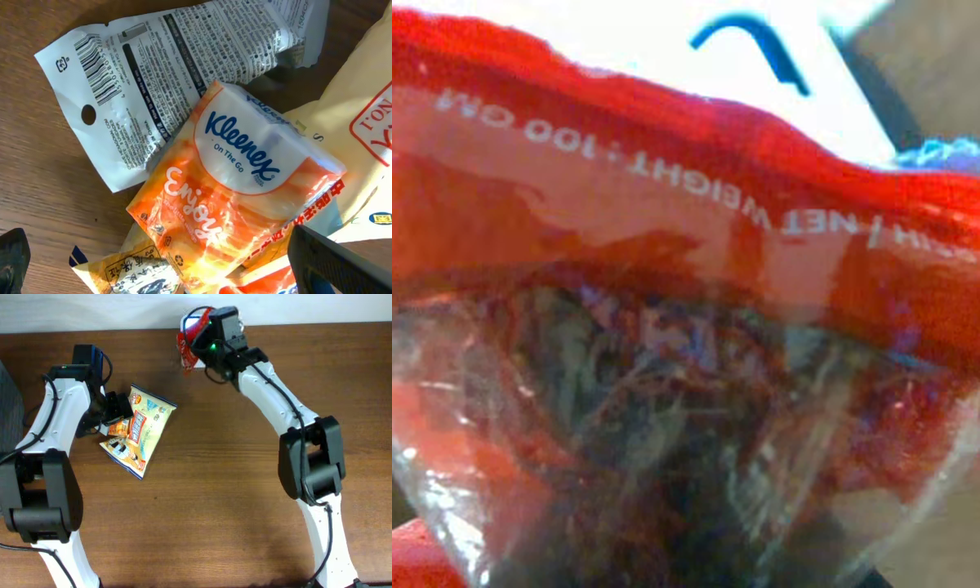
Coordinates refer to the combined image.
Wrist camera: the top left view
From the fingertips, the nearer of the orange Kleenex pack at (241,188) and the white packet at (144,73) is the orange Kleenex pack.
